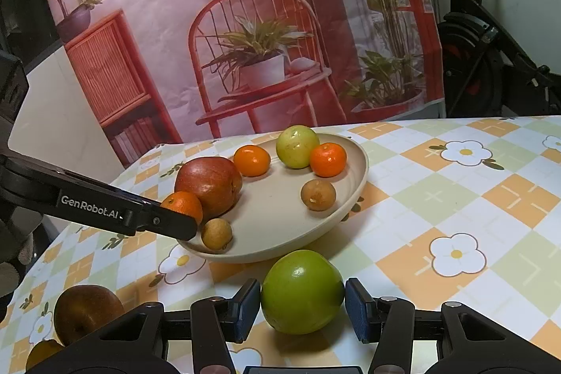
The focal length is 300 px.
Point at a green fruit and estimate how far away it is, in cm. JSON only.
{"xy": [301, 289], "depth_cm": 13.6}
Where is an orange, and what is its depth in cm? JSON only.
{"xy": [328, 158], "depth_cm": 28.2}
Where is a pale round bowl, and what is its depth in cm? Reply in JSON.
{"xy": [271, 221], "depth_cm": 26.7}
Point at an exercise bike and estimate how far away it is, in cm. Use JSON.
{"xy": [480, 84], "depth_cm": 95.5}
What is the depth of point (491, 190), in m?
0.217
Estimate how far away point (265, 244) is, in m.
0.244
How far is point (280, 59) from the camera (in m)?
0.822
